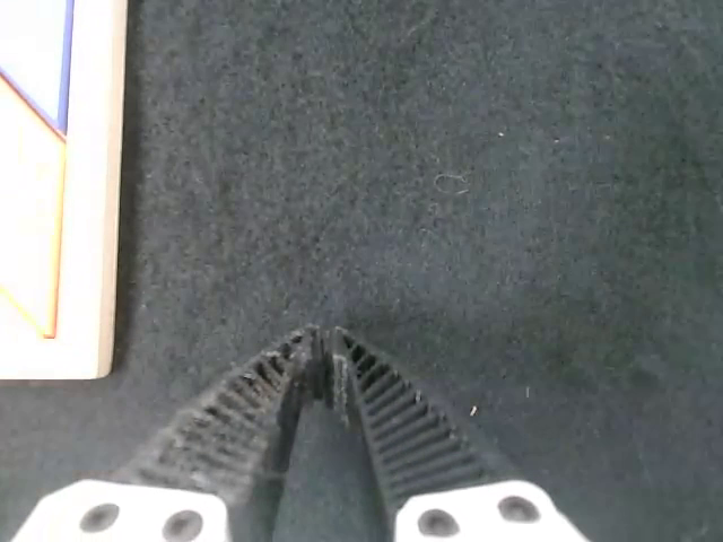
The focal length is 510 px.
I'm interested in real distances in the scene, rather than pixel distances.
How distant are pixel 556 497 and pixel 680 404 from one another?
4.6cm

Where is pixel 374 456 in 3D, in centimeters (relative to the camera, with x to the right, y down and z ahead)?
(0.3, 3.3, 8.8)

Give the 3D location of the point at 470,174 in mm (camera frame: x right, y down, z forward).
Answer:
(34, -26, 151)

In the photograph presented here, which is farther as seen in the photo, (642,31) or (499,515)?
(642,31)

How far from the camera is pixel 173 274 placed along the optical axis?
0.146 m

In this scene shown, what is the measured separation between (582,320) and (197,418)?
0.365 ft

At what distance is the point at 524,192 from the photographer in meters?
0.151

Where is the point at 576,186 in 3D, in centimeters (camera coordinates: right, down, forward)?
(6.5, -2.3, 15.2)

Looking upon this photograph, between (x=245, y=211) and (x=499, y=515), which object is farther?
(x=245, y=211)

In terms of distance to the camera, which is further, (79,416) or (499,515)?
(79,416)

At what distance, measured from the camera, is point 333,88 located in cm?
15.1

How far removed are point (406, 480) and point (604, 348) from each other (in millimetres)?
94

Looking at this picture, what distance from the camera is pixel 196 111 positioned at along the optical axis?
0.489ft

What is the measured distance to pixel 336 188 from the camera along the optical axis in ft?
0.490

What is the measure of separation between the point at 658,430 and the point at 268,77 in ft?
0.502

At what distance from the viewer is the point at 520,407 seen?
14.7 cm

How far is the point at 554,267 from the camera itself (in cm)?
15.1

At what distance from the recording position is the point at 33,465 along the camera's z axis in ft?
0.458

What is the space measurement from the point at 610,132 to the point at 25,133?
163 millimetres

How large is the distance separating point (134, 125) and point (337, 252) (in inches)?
2.70

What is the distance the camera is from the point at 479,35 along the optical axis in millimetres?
150

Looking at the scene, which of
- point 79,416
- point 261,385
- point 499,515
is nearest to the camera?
point 499,515

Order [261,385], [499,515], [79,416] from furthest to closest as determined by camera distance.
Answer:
[79,416]
[261,385]
[499,515]
